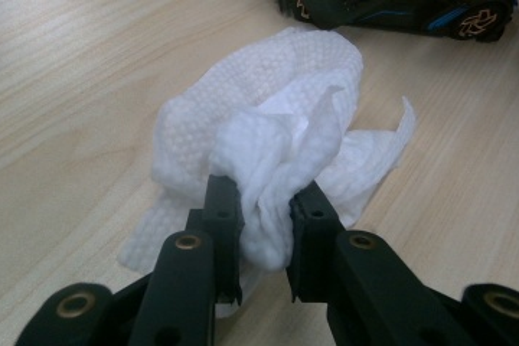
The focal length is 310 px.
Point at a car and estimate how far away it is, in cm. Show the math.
Position in the image: (462, 19)
Opposite edges: (300, 20), (509, 20)
Size in pixels = 509 - 300 = 209 px
Physical size ≈ 11.7 cm
Depth = focal length * physical size / size in pixels = 310 * 11.7 / 209 = 17.4 cm
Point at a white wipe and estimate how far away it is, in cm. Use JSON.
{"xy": [254, 126], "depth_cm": 10.0}
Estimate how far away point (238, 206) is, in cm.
8.4
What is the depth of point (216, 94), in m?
0.12
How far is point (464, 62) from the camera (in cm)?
16.7
